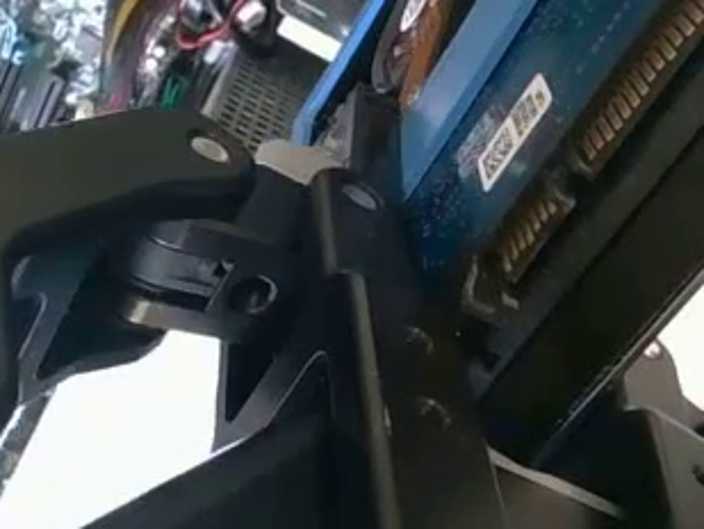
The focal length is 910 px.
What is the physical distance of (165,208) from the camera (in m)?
0.10

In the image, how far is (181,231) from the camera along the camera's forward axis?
10.2 centimetres

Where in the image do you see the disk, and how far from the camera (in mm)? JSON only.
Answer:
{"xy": [604, 60], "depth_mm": 100}

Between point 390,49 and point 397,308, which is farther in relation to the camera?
point 390,49

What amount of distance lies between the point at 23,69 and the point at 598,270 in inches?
15.38

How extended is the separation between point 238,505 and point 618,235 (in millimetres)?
50

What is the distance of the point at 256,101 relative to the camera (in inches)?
13.58

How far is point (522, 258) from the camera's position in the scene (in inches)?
4.17

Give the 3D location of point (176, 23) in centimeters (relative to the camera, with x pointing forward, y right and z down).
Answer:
(39.1, -7.6, -10.4)

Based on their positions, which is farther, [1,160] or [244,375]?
[244,375]

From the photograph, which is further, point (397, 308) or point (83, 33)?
point (83, 33)

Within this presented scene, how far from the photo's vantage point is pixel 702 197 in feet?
0.30

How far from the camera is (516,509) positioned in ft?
0.29

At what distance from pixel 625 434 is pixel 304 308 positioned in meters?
0.04

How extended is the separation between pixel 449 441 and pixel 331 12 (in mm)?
215

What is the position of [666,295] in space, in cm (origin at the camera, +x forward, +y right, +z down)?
(9.7, 3.4, 0.3)

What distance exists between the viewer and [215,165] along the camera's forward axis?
0.10 m

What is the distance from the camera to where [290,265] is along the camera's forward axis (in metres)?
0.11
